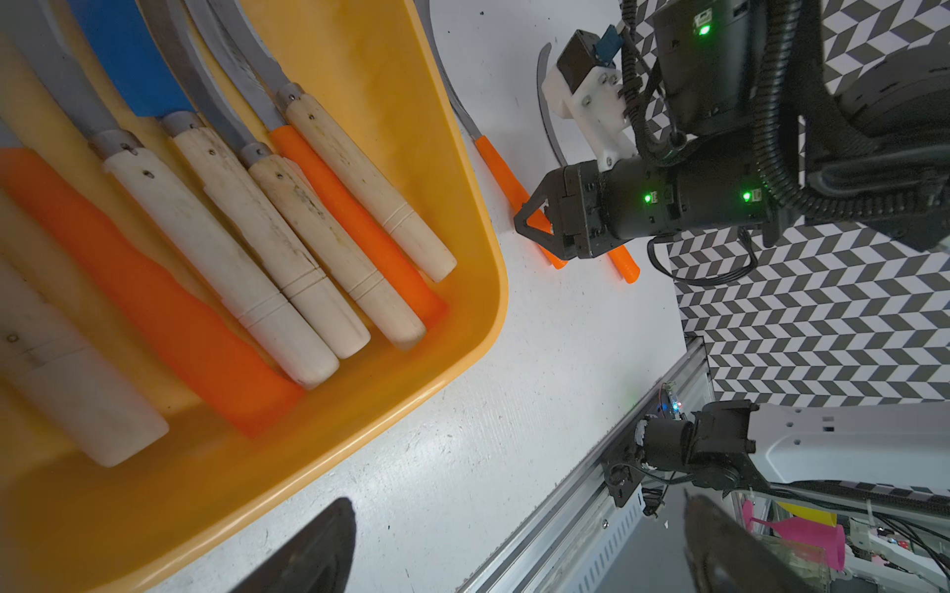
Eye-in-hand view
Prompt: In the left-right direction, how far is the orange handle @ (x=354, y=219) from the fingers in cm? Leave out the unit. Use signs: + is left.
Response: 8.8

Prompt: How far in front of the end effector tip, along its axis, is the orange handle @ (x=354, y=219) in cm? Leave out the unit.
Response: 14.9

Prompt: how much do we translate the arm in the plane perpendicular to the gripper's axis to target the blue blade @ (x=110, y=19)
Report lengths in cm. Leave out the unit. Positive means left and up.
Response: (17.6, 13.1)

